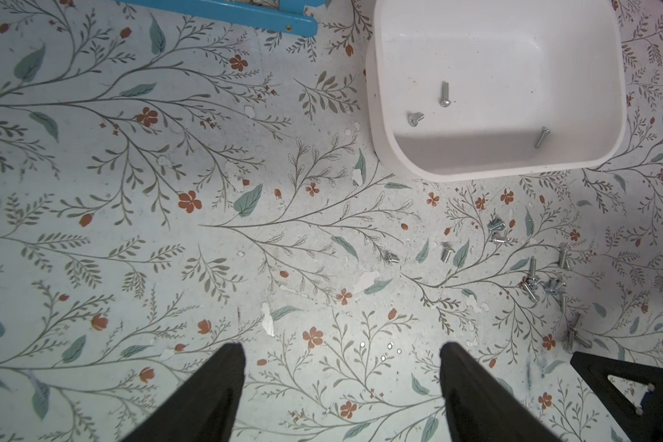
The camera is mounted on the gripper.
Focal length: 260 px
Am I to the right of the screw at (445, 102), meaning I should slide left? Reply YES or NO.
NO.
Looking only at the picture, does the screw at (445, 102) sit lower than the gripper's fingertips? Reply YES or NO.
NO.
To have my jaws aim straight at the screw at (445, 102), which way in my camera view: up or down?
up
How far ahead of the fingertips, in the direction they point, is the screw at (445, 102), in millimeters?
223
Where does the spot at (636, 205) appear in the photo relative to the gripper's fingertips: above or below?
Above.
